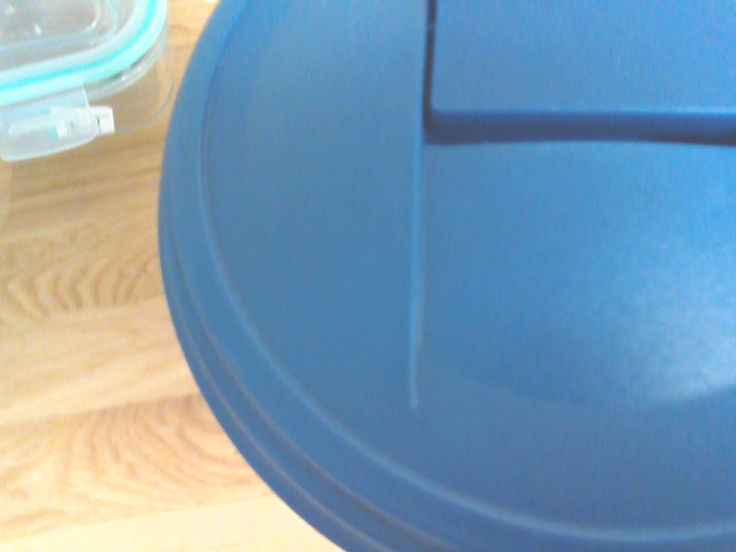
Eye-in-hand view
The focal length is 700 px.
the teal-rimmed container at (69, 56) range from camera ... 302 millimeters.
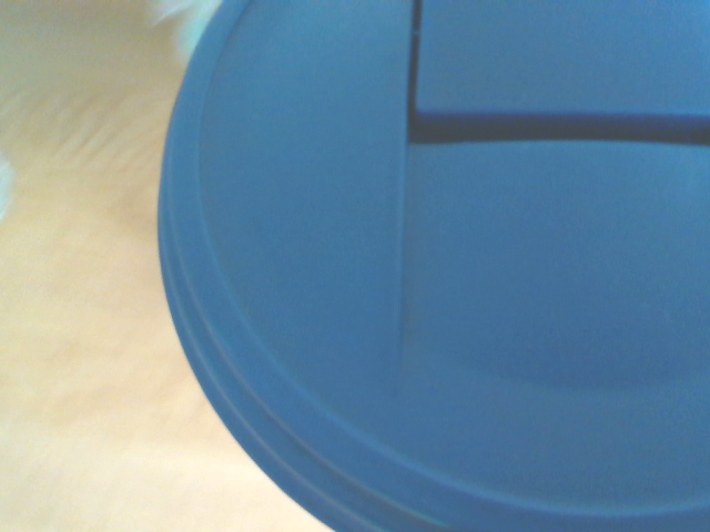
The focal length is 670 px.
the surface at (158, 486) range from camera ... 348 millimeters.
